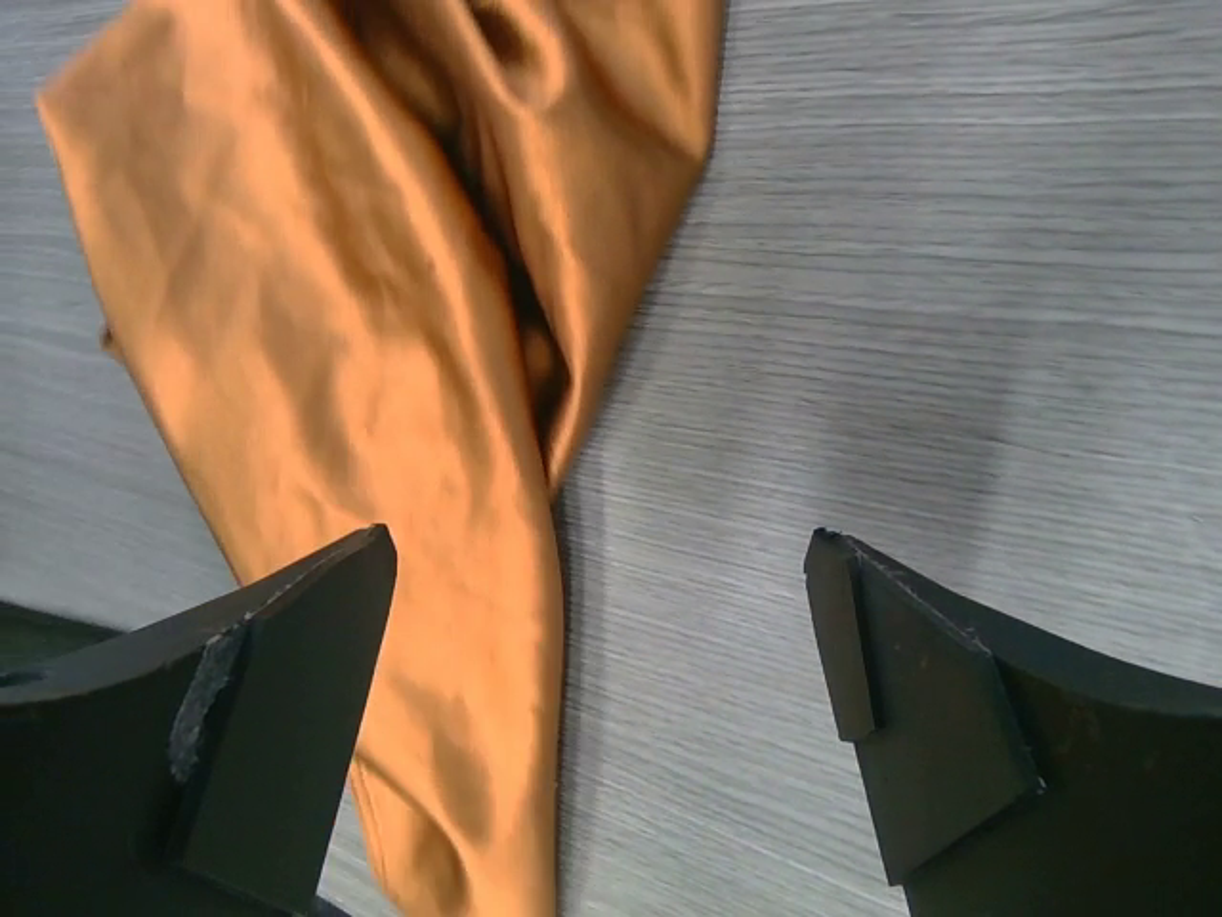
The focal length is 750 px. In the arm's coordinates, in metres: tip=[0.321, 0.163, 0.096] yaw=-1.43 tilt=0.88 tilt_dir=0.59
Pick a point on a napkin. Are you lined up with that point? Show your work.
Napkin: pixel (344, 325)
Going straight down, the gripper lands at: (731, 494)
Offset right in the picture ≈ -0.131 m
Offset up in the picture ≈ 0.051 m
Picture right, in the arm's axes = (cos(yaw), sin(yaw)) = (cos(-1.43), sin(-1.43)) = (0.140, -0.990)
Picture up, in the arm's axes = (-sin(yaw), cos(yaw)) = (0.990, 0.140)
Move = offset right * picture right + offset up * picture up = -0.131 * (0.140, -0.990) + 0.051 * (0.990, 0.140) = (0.032, 0.137) m
Goal = tip + move = (0.321, 0.163) + (0.032, 0.137) = (0.353, 0.300) m
Length of the move = sqrt(0.032^2 + 0.137^2) = 0.141 m
Lined up (within 0.02 m)? 0.141 >= 0.02, so no
